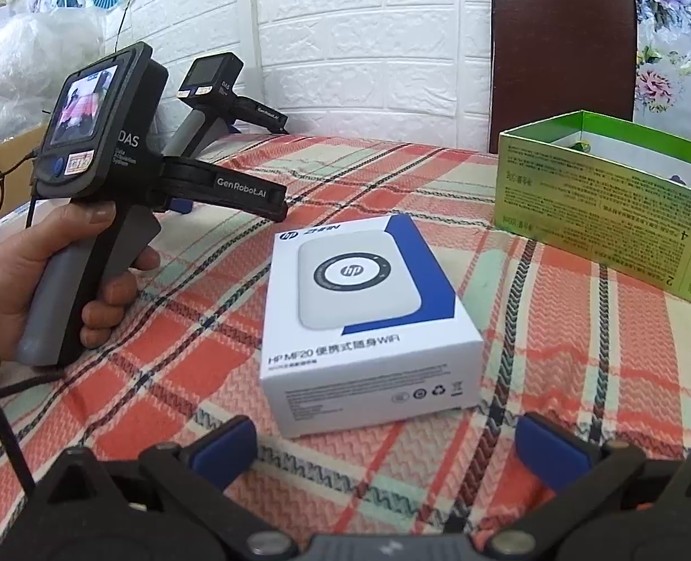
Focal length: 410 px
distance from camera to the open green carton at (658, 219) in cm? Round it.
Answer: 18cm.
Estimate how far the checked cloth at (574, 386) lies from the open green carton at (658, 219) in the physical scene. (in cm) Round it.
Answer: 12cm.
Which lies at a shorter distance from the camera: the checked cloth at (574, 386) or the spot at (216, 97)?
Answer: The checked cloth at (574, 386).
